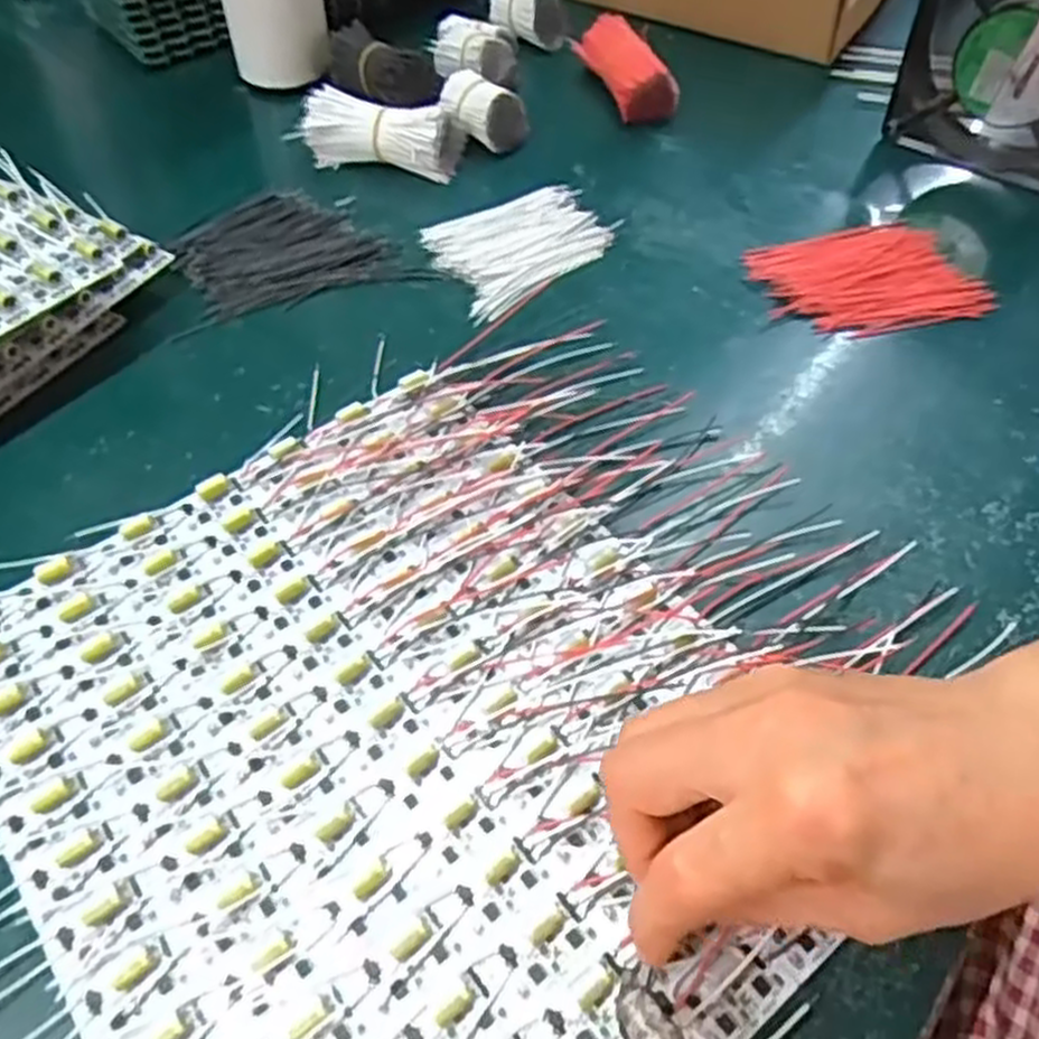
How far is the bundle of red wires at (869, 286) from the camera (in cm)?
46.1
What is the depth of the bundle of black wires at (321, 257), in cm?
48.8
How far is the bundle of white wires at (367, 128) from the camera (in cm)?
52.5
